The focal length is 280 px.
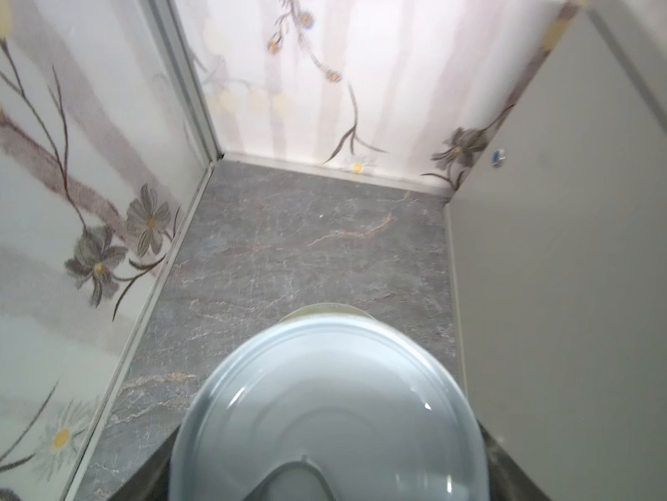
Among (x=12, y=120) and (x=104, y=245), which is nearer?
(x=12, y=120)

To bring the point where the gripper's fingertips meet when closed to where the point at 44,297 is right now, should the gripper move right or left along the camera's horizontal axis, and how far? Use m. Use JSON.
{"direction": "left", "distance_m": 0.316}

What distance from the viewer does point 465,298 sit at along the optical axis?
43.9 centimetres

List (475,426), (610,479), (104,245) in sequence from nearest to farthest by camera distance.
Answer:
(475,426) < (610,479) < (104,245)

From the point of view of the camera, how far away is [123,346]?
0.428 meters

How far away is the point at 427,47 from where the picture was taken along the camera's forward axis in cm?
41.2

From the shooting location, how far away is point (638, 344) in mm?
194

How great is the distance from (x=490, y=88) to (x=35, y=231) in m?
0.626

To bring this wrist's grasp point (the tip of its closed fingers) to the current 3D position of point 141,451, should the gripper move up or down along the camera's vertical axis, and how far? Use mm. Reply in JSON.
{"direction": "down", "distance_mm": 184}

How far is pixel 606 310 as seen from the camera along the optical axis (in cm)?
21.8

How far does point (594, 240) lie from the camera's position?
236 millimetres

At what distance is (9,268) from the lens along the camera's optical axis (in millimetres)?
266

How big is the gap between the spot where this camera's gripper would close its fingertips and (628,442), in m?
0.237

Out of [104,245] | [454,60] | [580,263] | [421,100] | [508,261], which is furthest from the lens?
[421,100]

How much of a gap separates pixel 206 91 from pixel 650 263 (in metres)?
0.607

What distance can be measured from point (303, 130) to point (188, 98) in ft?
0.679

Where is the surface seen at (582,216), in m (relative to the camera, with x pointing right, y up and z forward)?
(0.222, 0.029, 0.250)

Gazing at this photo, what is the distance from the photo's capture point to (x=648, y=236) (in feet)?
0.643

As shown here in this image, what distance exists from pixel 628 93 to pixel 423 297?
0.328 metres

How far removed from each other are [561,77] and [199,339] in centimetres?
54.2

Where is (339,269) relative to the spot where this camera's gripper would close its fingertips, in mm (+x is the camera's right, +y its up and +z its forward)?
(12, 20, 389)

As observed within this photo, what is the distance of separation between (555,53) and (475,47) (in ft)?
0.407

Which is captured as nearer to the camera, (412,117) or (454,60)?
(454,60)

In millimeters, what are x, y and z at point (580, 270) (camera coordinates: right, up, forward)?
(216, -16, 246)

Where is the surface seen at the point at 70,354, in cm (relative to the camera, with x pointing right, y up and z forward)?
(-32.8, -12.1, 34.6)

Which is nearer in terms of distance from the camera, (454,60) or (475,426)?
(475,426)

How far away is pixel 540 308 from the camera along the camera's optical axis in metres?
0.285
